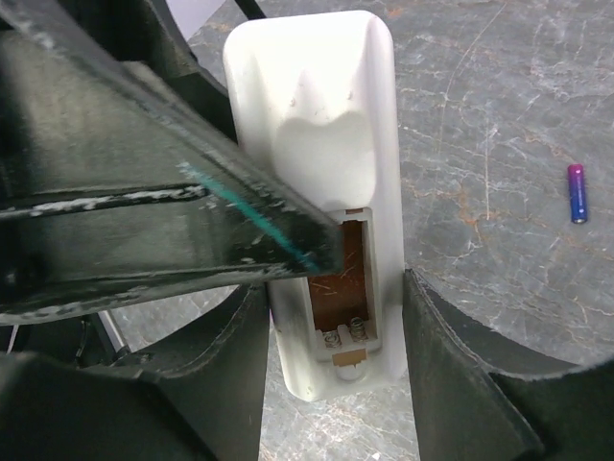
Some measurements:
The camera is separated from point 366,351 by 0.140 metres.
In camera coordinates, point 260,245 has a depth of 0.100 metres.
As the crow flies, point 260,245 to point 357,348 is 0.060 metres.
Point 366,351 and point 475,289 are 0.183 metres apart.
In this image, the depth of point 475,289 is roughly 0.293 metres.
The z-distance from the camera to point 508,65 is 0.349 metres.
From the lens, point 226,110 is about 0.161 metres away.
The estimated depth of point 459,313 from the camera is 0.098 metres.
